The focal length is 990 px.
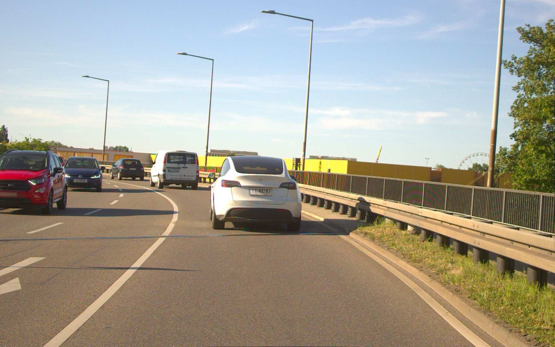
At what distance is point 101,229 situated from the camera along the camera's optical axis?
2050cm

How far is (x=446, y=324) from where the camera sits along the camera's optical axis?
944cm

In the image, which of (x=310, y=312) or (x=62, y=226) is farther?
(x=62, y=226)

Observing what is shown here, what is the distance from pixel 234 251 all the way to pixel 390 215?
4621mm

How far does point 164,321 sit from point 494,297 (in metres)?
3.29

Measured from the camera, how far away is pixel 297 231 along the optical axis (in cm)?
2137

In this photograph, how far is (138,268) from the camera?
45.1 feet

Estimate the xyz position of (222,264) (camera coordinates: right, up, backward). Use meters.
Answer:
(-0.78, -1.38, -14.57)

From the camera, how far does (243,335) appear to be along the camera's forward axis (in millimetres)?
8701

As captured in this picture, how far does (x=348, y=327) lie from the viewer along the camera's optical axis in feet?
30.3

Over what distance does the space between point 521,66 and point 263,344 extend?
755 inches

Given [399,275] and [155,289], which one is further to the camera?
[399,275]

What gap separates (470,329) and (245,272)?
16.4 ft

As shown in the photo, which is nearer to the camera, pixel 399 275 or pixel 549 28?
pixel 399 275

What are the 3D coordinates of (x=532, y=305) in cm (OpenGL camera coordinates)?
(242, -126, -932)

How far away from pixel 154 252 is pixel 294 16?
1343 inches

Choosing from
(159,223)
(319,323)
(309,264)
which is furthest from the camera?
(159,223)

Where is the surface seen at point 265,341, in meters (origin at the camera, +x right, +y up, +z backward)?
(-0.08, -1.45, -8.42)

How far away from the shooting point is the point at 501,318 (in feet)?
29.4

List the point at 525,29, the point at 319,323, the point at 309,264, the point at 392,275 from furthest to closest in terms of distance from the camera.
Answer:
1. the point at 525,29
2. the point at 309,264
3. the point at 392,275
4. the point at 319,323

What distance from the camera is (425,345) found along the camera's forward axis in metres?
8.33

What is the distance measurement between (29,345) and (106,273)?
5090 millimetres

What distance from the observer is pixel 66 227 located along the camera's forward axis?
20848 millimetres
